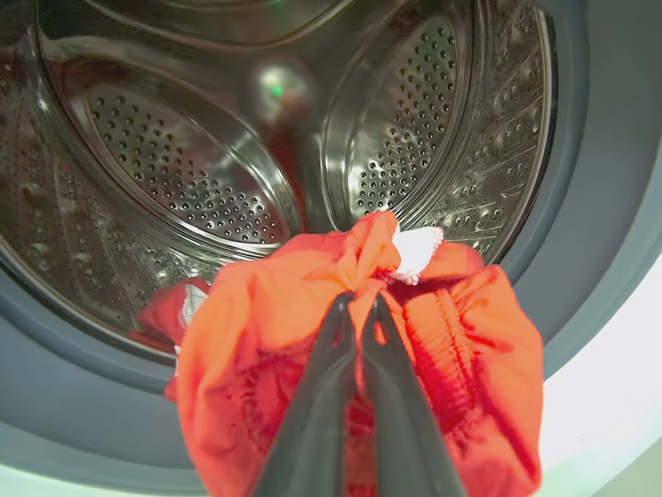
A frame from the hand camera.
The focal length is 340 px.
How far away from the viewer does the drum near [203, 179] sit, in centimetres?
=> That's 41.6 centimetres.
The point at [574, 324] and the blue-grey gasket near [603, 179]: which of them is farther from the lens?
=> I think the point at [574, 324].
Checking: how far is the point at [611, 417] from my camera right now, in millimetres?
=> Somewhere near 194 millimetres.
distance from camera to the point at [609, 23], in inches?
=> Maybe 3.9 inches.
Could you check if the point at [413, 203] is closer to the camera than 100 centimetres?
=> Yes
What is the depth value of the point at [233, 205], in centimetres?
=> It's roughly 44.3 centimetres from the lens.
